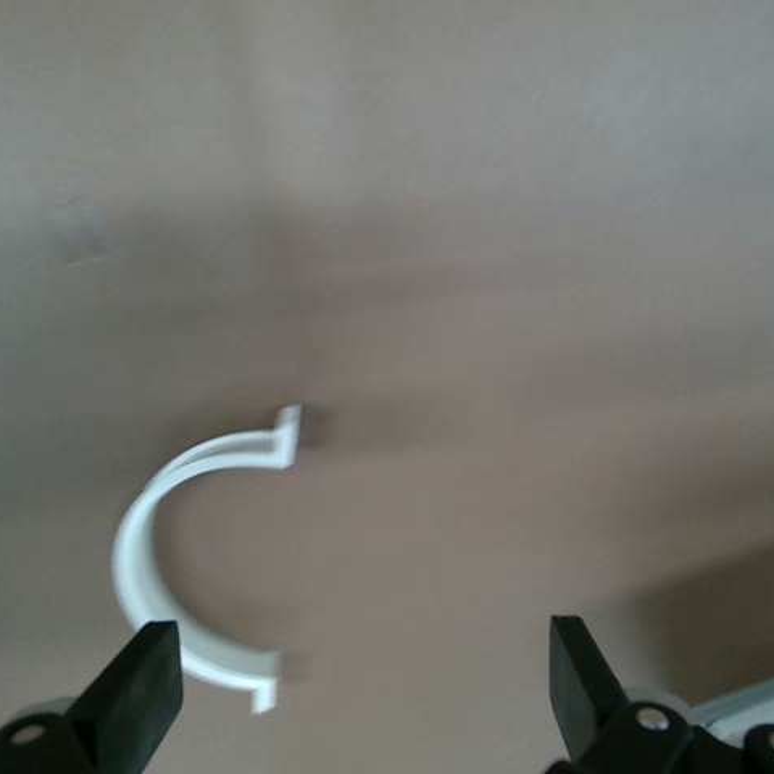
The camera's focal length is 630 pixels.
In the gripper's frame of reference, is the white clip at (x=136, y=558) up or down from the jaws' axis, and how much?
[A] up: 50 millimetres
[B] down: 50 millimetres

[B] down: 50 millimetres

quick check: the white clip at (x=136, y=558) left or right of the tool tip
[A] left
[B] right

[A] left

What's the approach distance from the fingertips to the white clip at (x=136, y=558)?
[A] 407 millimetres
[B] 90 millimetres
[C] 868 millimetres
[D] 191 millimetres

[D] 191 millimetres

